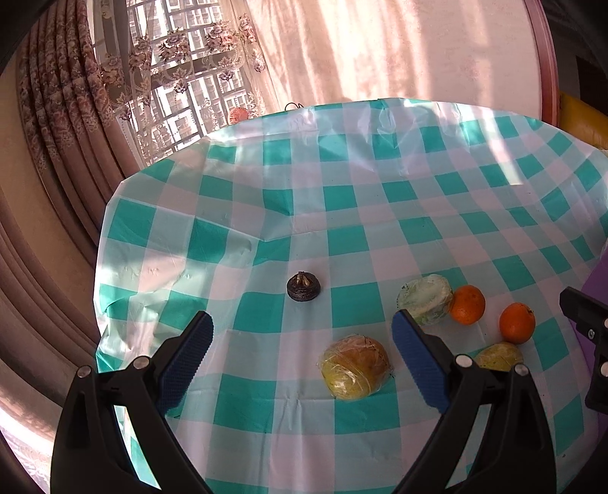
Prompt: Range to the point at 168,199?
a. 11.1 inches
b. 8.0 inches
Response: a

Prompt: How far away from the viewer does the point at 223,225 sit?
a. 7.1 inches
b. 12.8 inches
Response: b

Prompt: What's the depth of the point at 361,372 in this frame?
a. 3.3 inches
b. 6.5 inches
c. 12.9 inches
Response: b

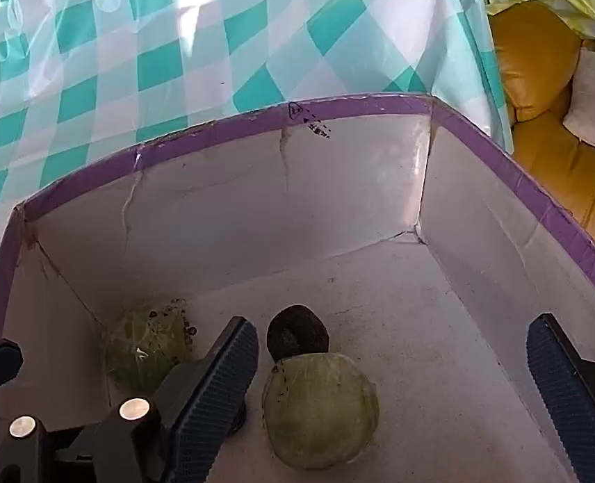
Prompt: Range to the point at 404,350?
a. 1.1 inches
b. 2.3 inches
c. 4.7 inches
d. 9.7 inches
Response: d

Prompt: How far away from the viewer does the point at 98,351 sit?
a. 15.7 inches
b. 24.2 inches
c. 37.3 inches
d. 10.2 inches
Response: d

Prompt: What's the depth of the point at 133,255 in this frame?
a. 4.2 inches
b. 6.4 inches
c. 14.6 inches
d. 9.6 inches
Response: d

